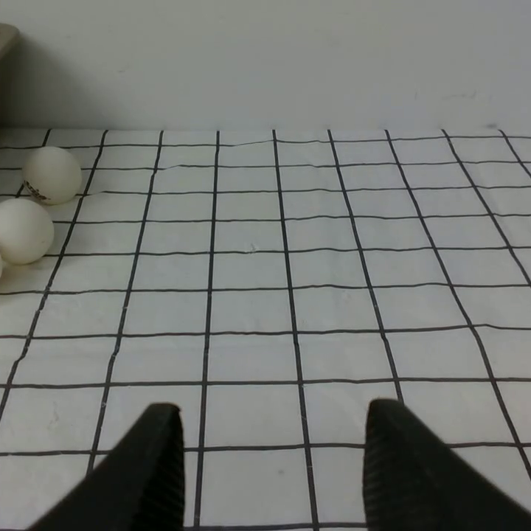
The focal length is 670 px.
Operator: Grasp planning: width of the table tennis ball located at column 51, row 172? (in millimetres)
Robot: ~40 mm
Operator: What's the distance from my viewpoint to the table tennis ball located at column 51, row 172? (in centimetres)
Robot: ~47.1 cm
